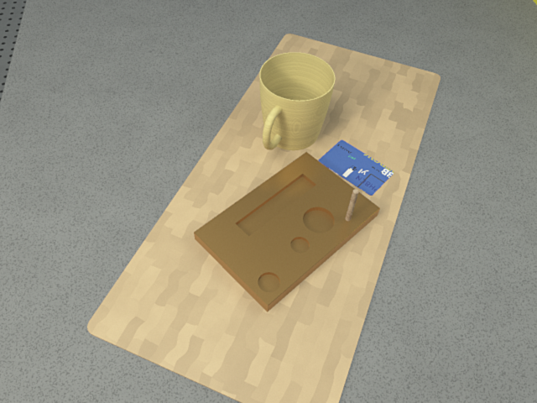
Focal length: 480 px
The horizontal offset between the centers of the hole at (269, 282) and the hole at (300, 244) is 5.8 cm.
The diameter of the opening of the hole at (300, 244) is 2.1 cm.
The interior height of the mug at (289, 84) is 9.2 cm.
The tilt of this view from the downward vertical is 37°.
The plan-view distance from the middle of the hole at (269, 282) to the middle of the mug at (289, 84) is 24.3 cm.
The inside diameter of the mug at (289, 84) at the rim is 9.1 cm.
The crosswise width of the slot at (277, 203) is 2.4 cm.
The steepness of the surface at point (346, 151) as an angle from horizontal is 0°.
